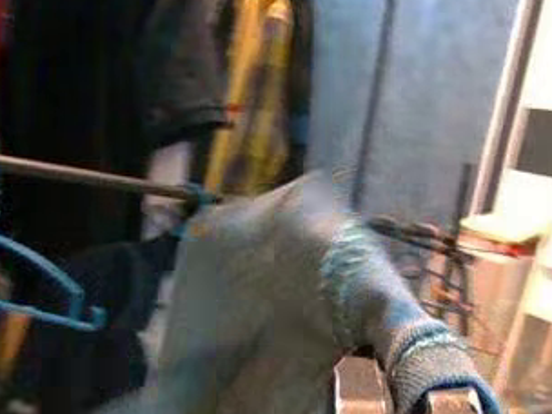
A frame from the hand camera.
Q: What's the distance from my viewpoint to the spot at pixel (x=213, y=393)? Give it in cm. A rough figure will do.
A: 13 cm
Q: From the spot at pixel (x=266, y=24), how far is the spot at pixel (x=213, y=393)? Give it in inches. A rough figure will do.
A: 35 in
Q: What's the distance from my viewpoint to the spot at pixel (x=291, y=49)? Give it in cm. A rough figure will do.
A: 100 cm
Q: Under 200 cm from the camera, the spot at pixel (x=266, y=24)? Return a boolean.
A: True
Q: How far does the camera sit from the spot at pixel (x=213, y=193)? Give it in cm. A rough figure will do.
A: 100 cm
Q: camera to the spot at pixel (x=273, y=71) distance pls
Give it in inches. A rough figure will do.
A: 39 in
